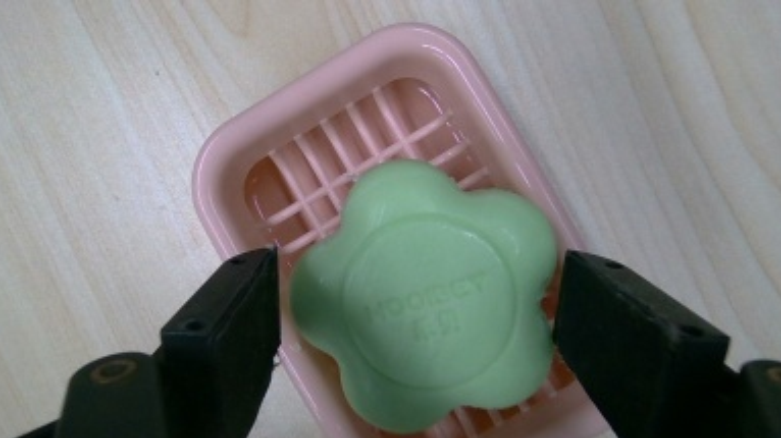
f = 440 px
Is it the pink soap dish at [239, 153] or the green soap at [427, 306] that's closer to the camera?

Pretty sure it's the green soap.

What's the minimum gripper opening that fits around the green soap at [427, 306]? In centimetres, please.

5.3 centimetres wide.

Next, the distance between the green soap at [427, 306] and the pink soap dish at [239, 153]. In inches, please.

About 2.5 inches.

